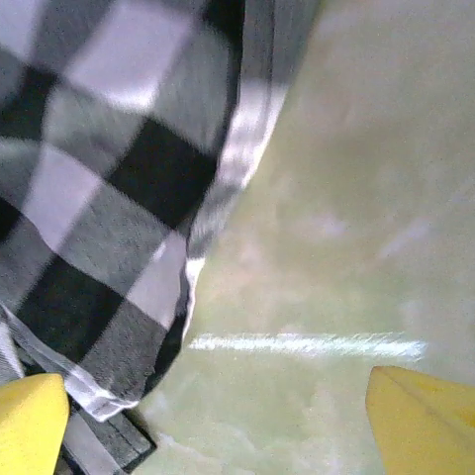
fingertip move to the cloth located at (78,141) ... 63 mm left / 38 mm up / 112 mm forward
